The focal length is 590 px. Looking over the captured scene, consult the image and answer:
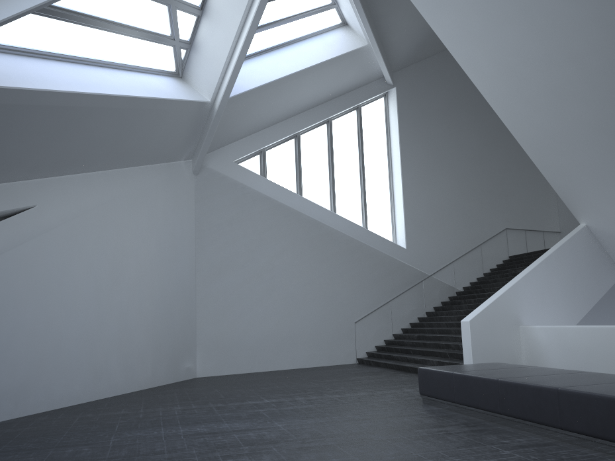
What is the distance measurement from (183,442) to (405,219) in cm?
1440

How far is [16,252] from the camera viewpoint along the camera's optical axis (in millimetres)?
10009

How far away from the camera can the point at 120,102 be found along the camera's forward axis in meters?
11.5

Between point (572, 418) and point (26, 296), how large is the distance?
8.65 m

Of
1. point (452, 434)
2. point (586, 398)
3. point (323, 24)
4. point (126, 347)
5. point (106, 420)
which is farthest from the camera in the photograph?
point (323, 24)

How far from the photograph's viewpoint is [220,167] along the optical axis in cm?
1703

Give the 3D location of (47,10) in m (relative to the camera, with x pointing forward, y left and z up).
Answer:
(9.77, 4.29, 3.63)

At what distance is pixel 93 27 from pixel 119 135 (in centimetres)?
221

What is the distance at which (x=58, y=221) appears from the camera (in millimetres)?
11108

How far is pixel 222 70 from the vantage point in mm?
14262

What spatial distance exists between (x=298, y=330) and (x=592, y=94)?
33.6ft

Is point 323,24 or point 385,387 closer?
point 385,387

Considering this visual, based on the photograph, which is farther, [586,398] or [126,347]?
[126,347]

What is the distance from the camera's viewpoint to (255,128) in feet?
57.7

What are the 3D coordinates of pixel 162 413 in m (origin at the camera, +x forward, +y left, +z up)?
(9.60, 2.36, -2.98)

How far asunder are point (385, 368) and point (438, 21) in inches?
359

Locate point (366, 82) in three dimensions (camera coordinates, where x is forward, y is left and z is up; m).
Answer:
(20.22, -2.03, 5.11)

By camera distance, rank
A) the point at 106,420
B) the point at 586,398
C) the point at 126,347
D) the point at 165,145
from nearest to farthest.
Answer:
the point at 586,398 → the point at 106,420 → the point at 126,347 → the point at 165,145

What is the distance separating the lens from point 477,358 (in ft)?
39.5

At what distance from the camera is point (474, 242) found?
22.0 metres

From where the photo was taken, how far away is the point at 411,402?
9.61 metres

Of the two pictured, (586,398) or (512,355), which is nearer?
(586,398)

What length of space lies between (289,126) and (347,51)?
2860 millimetres
